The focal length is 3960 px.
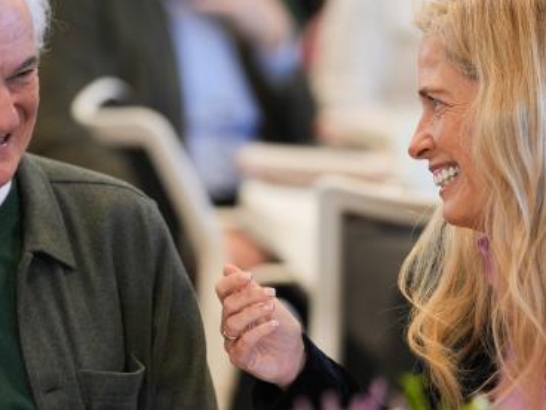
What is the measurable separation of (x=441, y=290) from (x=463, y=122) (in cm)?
35

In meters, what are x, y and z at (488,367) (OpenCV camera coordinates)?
(0.28, 0.21, 5.22)

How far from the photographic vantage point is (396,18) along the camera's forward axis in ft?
43.9

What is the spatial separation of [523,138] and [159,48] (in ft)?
19.8

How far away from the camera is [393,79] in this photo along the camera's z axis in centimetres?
1345

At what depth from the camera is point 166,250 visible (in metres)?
5.48

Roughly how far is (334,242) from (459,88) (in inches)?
127

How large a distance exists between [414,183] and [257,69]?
2.18 meters

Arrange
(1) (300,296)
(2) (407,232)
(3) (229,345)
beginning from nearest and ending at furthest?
(3) (229,345) < (2) (407,232) < (1) (300,296)

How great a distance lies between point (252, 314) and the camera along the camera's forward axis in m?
4.94

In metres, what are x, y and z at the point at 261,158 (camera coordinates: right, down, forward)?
(-0.03, -0.12, 10.52)

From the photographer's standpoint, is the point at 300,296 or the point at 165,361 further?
the point at 300,296

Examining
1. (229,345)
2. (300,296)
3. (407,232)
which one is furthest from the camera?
(300,296)

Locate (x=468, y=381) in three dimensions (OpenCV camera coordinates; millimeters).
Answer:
(258, 232, 5235)

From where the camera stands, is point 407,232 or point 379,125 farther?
point 379,125

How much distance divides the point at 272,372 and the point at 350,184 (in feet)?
11.0

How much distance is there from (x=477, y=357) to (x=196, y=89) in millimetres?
6183

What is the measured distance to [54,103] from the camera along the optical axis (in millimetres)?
10271

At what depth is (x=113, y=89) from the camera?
1046cm

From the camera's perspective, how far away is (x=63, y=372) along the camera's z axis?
5.20m

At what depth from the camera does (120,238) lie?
545 cm

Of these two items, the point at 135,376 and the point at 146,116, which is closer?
the point at 135,376

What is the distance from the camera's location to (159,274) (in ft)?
17.8
